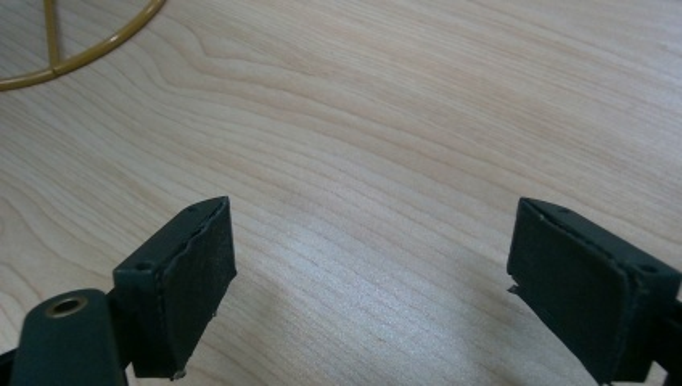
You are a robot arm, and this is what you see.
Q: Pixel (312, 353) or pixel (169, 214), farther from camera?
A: pixel (169, 214)
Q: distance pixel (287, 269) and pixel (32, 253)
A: about 9.8 centimeters
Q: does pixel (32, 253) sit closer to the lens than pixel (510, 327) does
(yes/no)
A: no
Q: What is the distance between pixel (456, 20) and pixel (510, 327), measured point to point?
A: about 14.9 centimeters
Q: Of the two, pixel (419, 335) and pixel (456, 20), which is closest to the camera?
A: pixel (419, 335)
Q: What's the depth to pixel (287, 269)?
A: about 12.4 centimeters
